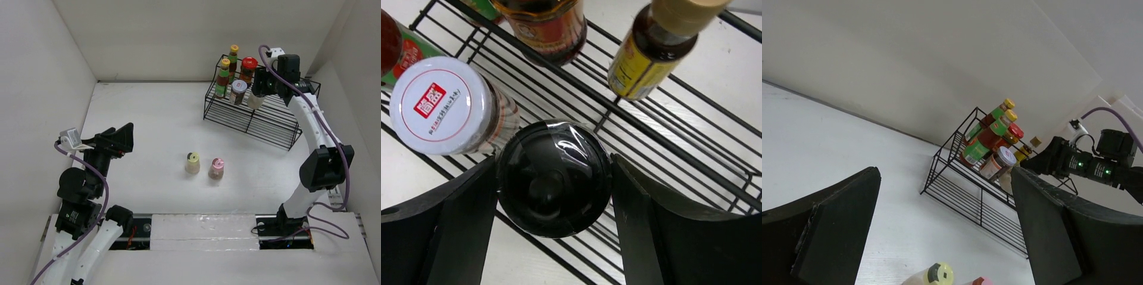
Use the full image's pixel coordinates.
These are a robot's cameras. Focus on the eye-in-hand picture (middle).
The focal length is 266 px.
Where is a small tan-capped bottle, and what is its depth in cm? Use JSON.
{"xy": [663, 32], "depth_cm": 12.7}
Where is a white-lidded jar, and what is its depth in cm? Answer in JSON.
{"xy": [439, 104], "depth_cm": 16.0}
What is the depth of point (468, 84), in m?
0.160
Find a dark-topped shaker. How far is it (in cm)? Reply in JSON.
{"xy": [553, 178], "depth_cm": 12.0}
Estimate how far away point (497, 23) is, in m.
0.260
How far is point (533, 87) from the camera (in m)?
0.402
